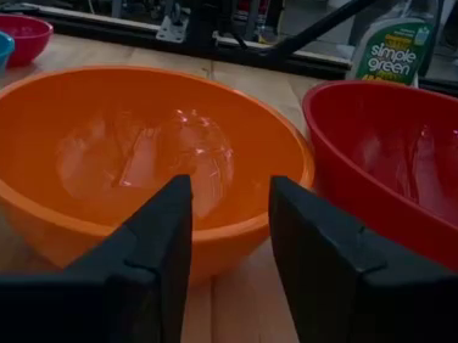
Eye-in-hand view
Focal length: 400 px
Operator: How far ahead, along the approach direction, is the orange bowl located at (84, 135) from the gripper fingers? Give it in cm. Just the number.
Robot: 21.5
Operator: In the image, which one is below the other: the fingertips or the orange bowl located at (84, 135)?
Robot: the fingertips
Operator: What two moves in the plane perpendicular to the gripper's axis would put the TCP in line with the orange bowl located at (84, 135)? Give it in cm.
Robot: left by 11.1; down by 6.5
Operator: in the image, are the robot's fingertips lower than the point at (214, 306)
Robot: no
